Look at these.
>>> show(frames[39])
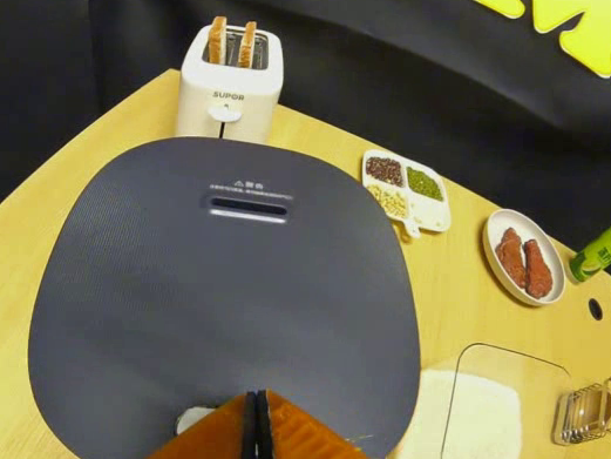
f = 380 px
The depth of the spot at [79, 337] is 14.0 centimetres.
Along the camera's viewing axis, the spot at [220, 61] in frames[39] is 37.9 centimetres out.
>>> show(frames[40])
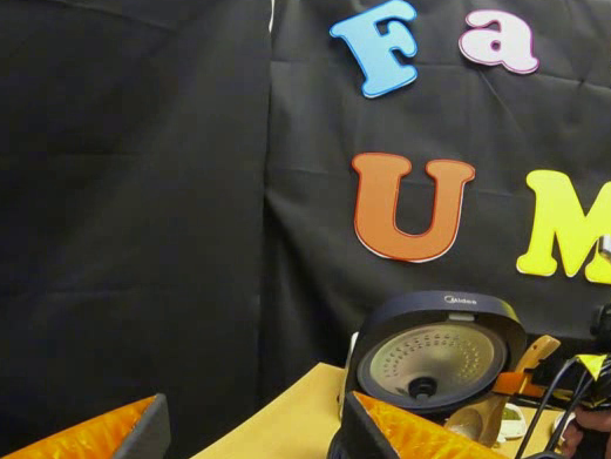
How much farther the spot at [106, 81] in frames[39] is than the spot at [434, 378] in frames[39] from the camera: 32.2 centimetres.
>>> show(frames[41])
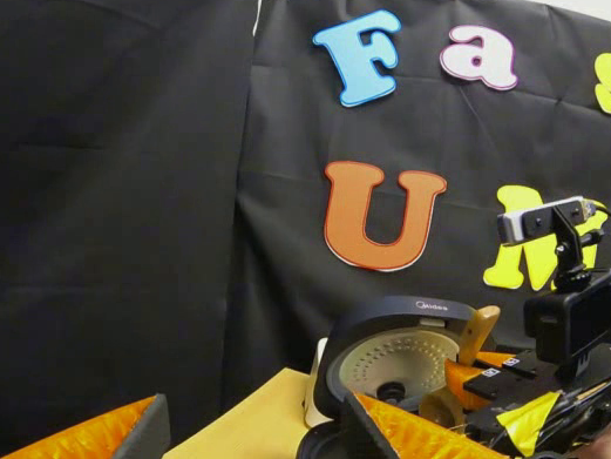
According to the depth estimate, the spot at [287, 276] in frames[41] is 97.1 centimetres from the camera.
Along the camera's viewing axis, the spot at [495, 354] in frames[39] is 39.9 centimetres out.
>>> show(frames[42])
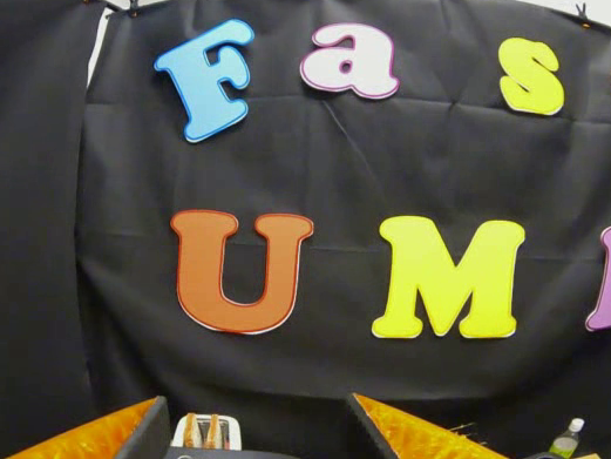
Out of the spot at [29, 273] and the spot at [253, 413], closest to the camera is the spot at [29, 273].
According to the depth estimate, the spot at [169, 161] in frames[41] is 79.6 centimetres from the camera.
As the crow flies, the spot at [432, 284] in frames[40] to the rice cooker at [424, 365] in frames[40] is 49.4 centimetres.
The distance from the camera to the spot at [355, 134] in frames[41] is 94.8 centimetres.
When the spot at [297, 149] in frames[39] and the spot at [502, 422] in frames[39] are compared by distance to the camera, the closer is the spot at [502, 422] in frames[39].
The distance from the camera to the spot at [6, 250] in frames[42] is 57.7 centimetres.
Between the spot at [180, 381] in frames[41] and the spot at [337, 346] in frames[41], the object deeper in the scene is the spot at [180, 381] in frames[41].
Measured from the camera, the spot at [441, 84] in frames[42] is 73.8 centimetres away.
